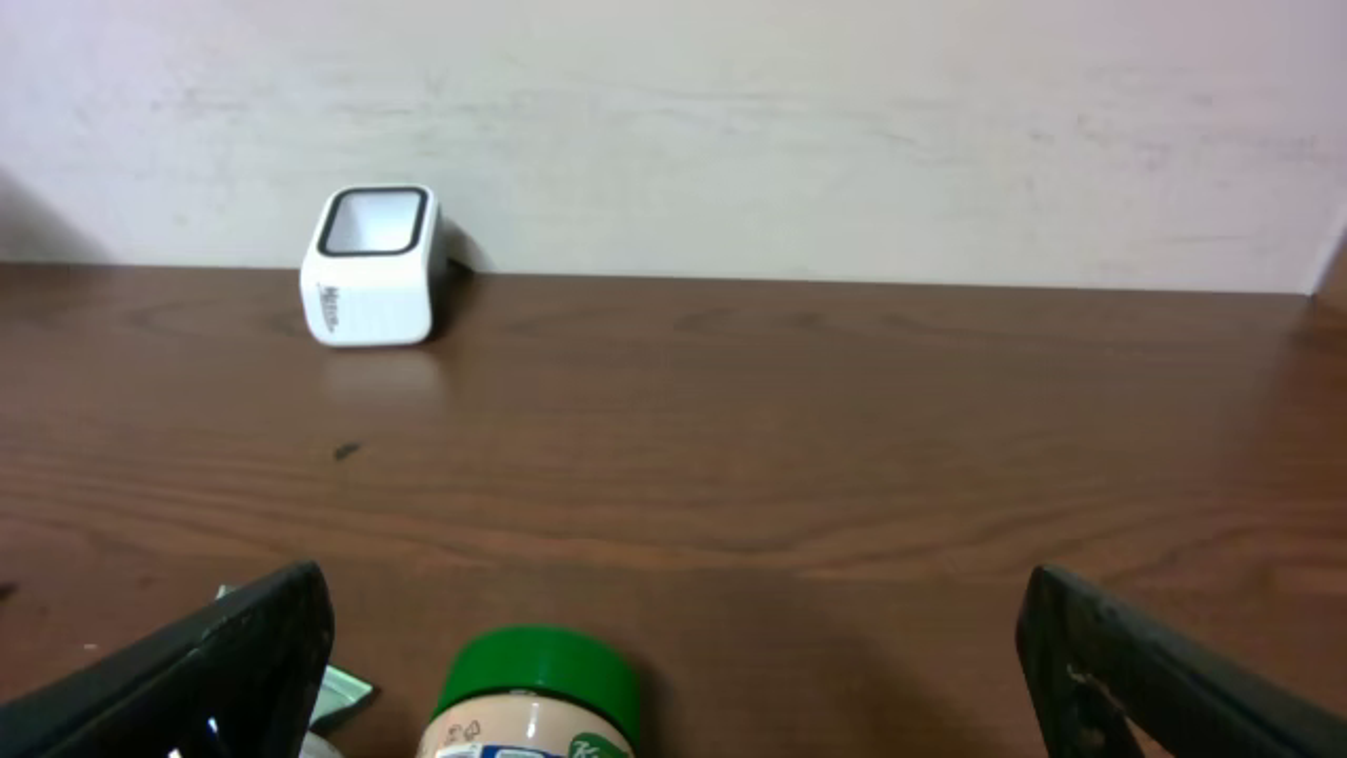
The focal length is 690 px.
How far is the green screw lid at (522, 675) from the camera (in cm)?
21.8
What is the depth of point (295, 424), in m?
0.421
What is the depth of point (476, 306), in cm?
56.8
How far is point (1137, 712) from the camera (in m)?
0.072
